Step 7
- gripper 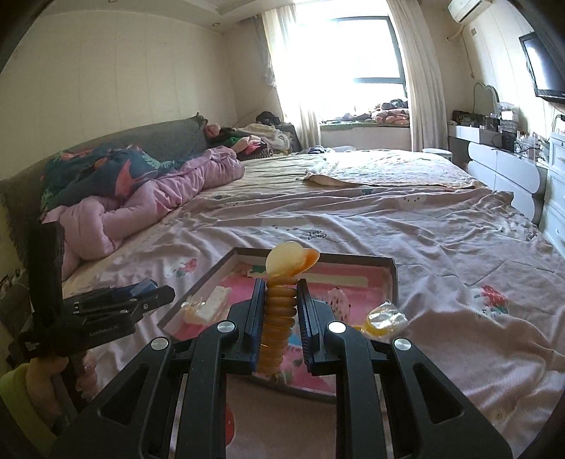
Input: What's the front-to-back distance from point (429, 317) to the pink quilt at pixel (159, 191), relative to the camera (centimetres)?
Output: Approx. 62.7 cm.
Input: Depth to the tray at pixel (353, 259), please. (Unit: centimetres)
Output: Approx. 33.6 cm.
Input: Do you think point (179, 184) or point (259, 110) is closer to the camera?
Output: Point (179, 184).
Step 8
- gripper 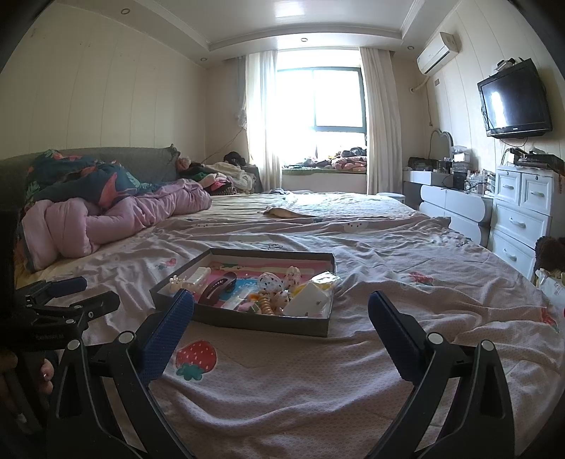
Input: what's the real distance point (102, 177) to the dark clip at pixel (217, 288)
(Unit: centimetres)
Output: Approx. 80.7 cm.
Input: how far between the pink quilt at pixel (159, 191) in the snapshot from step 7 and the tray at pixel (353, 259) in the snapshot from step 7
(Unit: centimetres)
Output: Approx. 85.1 cm.
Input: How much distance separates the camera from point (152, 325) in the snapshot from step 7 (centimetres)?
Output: Approx. 28.9 cm.
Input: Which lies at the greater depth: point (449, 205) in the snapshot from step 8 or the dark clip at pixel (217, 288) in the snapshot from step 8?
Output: Point (449, 205) in the snapshot from step 8.
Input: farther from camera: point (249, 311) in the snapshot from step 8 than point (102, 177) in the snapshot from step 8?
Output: No.
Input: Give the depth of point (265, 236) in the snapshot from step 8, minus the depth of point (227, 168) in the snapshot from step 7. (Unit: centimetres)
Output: -52.1 cm.
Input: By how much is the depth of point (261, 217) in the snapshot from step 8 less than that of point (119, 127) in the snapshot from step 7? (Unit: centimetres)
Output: 33.0 cm.
